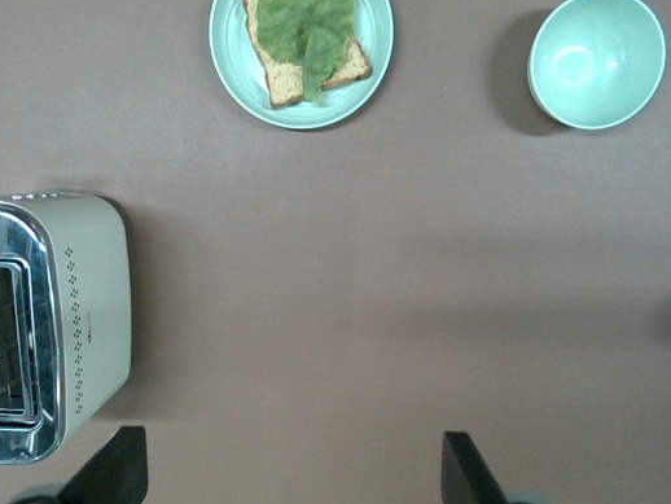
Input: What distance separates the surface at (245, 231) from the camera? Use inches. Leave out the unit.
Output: 23.8
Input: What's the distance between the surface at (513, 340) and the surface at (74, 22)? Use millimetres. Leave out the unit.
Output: 637
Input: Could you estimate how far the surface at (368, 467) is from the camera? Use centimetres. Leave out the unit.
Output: 64.8
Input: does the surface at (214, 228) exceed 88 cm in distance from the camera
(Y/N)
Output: N
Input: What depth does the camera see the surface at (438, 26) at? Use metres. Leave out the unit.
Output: 0.565
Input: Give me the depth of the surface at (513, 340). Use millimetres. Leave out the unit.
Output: 620
